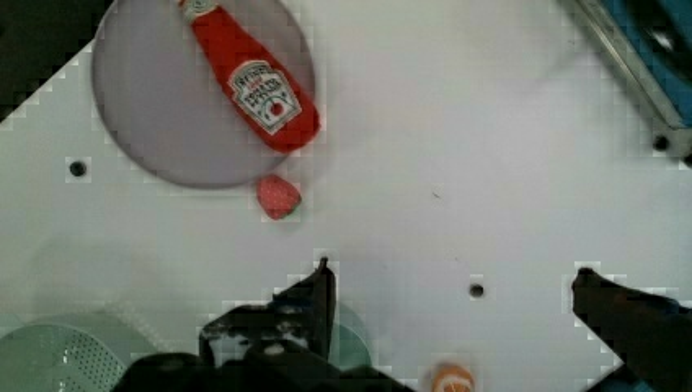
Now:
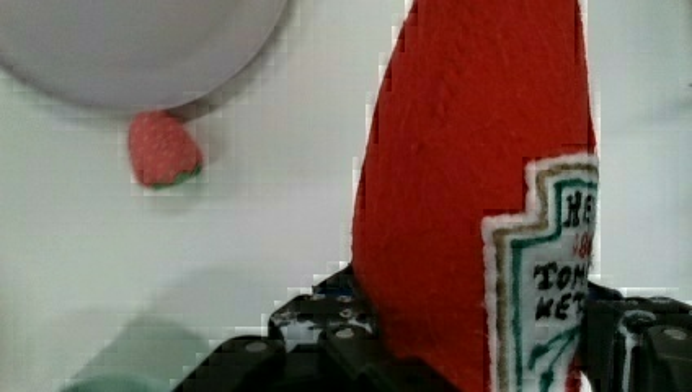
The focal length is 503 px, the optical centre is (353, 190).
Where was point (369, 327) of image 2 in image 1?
on the gripper
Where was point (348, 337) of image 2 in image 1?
on the gripper
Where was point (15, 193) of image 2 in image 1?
[123, 284]
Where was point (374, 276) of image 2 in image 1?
moved
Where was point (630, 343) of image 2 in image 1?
on the gripper
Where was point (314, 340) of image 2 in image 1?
on the gripper
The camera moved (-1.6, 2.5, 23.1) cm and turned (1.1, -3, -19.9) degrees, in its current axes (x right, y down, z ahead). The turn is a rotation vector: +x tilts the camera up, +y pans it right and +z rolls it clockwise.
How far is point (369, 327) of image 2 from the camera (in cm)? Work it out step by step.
Same point in image 1: it moves with the camera, so can't triangulate
Depth by eye: about 11.4 cm
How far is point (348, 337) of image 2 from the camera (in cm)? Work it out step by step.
Same point in image 1: it moves with the camera, so can't triangulate
Depth by eye: about 10.6 cm
